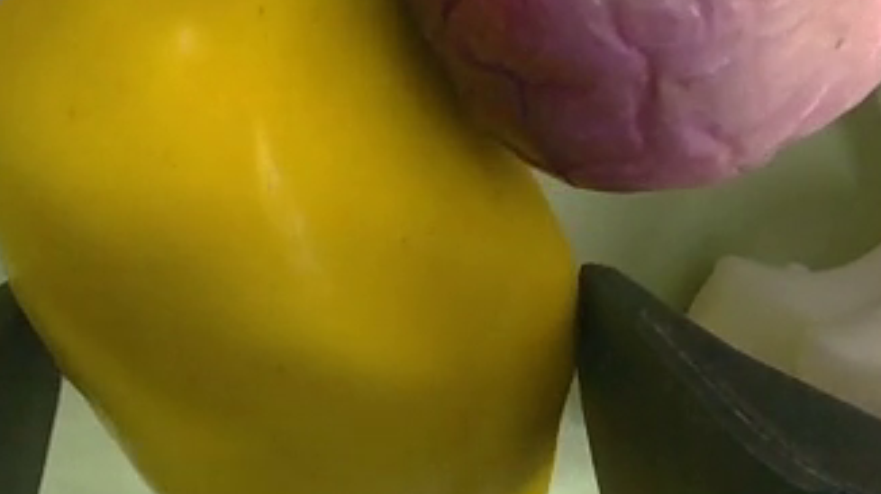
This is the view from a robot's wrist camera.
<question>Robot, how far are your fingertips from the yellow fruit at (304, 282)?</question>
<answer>5 cm</answer>
